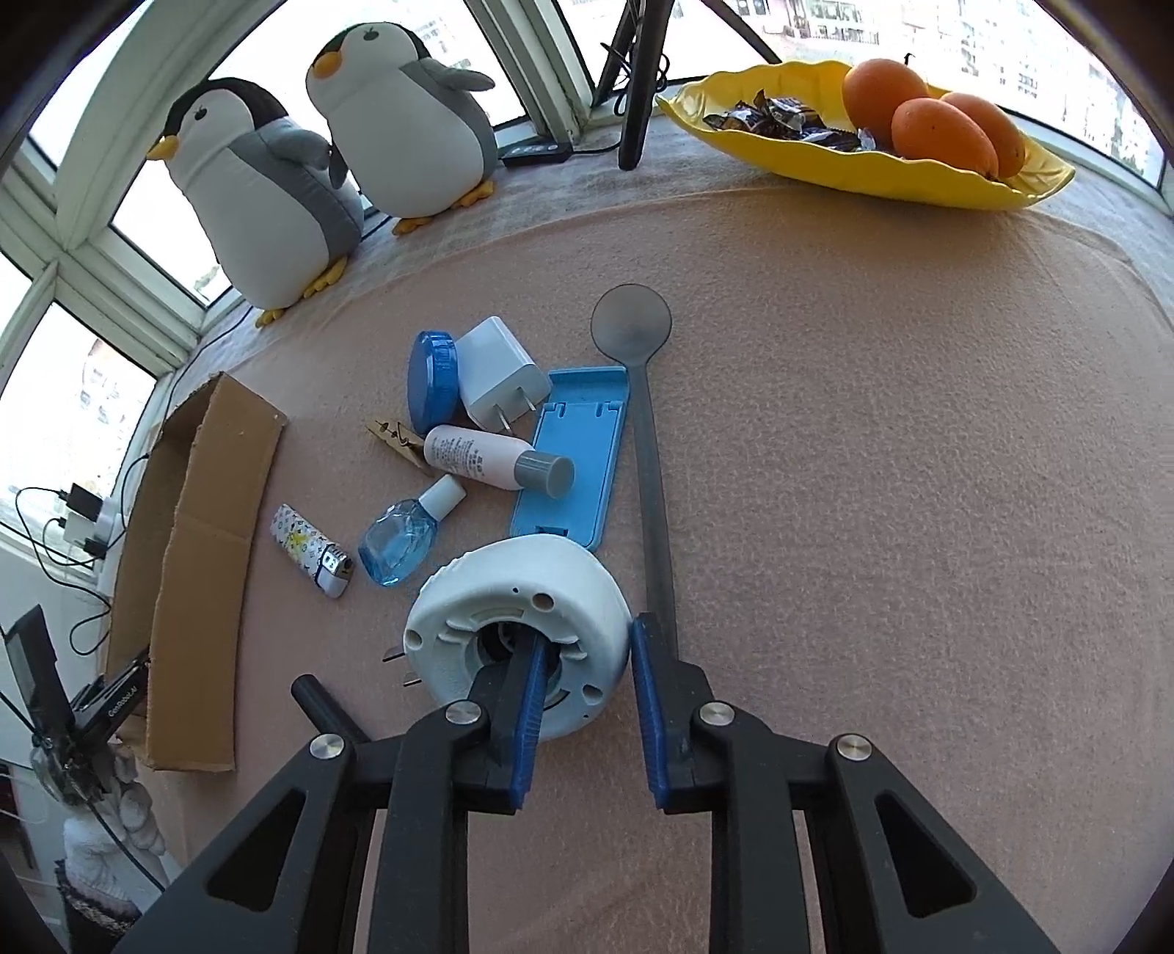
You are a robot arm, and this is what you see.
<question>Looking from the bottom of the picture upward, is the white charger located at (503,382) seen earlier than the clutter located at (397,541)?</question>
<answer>No.</answer>
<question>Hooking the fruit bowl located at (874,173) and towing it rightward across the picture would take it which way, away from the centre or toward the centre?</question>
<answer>Away from the centre.</answer>
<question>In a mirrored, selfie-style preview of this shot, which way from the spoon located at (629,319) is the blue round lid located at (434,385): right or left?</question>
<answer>Right.</answer>
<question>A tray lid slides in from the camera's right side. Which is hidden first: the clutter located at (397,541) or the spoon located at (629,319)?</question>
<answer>The spoon.</answer>
